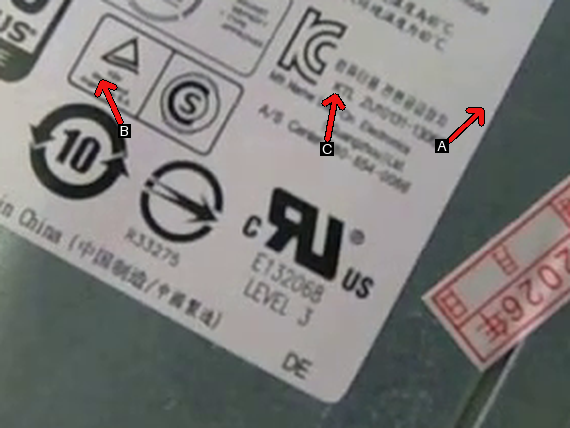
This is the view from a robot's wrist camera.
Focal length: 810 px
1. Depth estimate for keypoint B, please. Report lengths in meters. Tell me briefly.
Close to 0.058 m.
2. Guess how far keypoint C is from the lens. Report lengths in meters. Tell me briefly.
Roughly 0.059 m from the viewpoint.
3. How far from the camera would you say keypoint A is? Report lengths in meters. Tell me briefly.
Roughly 0.060 m.
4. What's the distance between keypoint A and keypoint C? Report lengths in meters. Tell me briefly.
About 0.011 m, straight-line.
